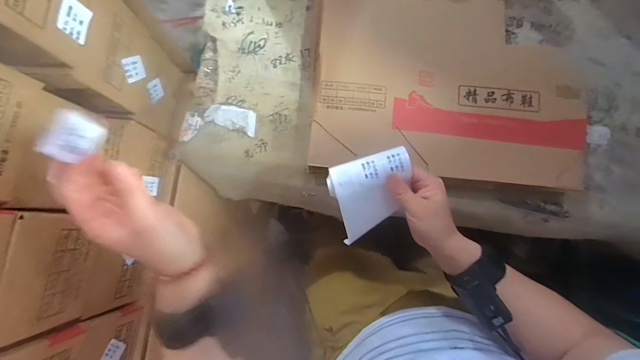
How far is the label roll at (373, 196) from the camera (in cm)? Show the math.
Endpoints: (328, 192), (412, 166)
Real size: about 11.2 cm
Size in the image = sqrt((412 - 328)^2 + (192 - 166)^2) = 88 px
Focal length: about 290 px
Distance = focal length * real size / size in the image = 290 * 11.2 / 88 = 36.9 cm
